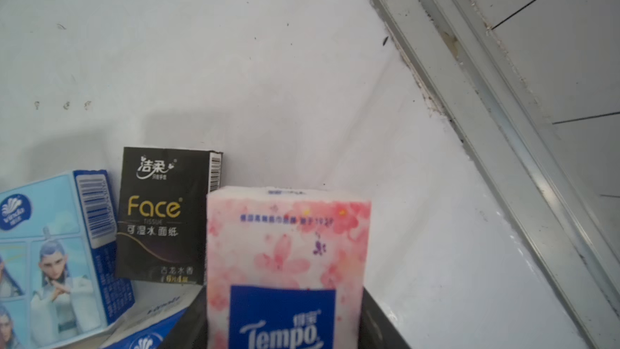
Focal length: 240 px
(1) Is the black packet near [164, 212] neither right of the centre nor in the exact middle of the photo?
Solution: yes
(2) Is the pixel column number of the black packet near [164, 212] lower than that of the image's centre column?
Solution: yes
